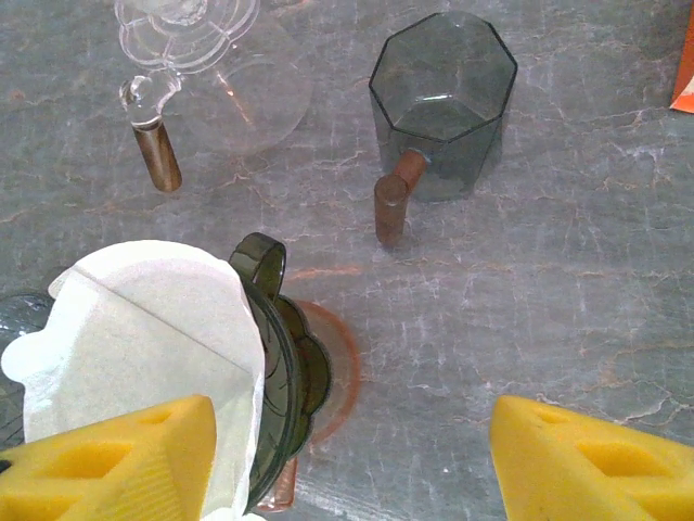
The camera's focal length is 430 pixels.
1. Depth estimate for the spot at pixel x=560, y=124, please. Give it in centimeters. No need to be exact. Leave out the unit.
32
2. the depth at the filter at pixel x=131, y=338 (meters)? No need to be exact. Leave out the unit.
0.16
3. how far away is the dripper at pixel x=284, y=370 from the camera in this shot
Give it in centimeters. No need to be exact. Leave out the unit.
16
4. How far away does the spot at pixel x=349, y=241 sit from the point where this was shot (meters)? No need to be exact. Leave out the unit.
0.33
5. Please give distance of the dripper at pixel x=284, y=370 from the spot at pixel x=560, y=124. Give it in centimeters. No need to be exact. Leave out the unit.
28
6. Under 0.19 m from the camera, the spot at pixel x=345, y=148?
No
